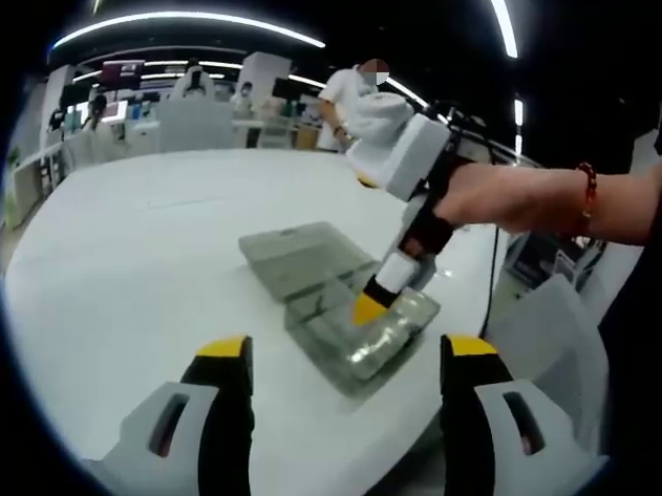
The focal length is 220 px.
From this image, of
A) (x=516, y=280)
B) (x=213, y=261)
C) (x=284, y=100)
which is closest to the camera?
(x=213, y=261)

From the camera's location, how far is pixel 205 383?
6.6 centimetres

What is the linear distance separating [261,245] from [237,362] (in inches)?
9.27

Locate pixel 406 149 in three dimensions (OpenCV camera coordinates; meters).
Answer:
(0.050, -0.067, 0.134)

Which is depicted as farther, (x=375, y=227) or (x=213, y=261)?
(x=375, y=227)

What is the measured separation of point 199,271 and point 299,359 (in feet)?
0.615

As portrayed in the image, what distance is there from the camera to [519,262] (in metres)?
2.208

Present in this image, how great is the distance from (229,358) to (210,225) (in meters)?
0.357

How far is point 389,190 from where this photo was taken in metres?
0.149

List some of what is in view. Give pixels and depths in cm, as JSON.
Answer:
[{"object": "person", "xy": [347, 99], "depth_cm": 142.0}, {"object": "lid", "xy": [296, 256], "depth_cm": 29.9}, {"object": "box", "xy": [390, 339], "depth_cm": 20.3}]

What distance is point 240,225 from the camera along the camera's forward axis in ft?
1.322

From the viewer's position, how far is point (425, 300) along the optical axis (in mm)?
265

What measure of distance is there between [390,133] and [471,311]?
1.142 feet

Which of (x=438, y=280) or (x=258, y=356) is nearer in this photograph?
(x=258, y=356)

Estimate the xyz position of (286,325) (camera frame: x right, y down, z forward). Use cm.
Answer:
(-5.1, 8.8, 24.0)

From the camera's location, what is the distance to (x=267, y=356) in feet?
0.680

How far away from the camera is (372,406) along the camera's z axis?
0.590ft

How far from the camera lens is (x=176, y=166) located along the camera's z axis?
0.627 m
